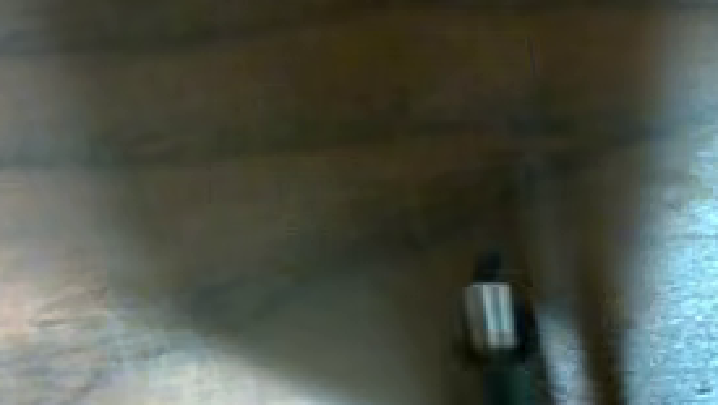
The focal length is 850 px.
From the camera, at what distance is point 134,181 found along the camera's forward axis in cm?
7.6

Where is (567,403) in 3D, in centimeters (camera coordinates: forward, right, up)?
(8.5, 2.1, -2.1)

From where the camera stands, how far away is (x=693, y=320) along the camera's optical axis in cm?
7.6

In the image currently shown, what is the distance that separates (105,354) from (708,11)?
65mm

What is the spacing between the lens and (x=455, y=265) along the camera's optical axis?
0.251 feet

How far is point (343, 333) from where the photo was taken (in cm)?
8.3

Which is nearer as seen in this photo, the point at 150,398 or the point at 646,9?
the point at 646,9

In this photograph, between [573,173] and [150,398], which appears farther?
[150,398]

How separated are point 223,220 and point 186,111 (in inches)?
0.42

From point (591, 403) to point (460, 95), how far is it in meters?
0.037

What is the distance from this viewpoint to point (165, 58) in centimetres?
6.9

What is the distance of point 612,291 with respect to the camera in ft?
0.249

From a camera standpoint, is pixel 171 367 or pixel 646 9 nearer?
pixel 646 9

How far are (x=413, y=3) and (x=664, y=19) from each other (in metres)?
0.019

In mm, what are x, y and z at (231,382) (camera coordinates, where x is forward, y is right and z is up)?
(89, -12, -18)

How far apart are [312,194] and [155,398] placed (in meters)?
0.032

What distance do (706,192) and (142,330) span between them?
5.4 centimetres

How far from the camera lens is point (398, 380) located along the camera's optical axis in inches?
3.37

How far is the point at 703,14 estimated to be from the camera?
6.0 centimetres

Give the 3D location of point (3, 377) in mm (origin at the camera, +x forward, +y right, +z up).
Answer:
(92, -35, -18)

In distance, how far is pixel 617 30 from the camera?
6.2 centimetres
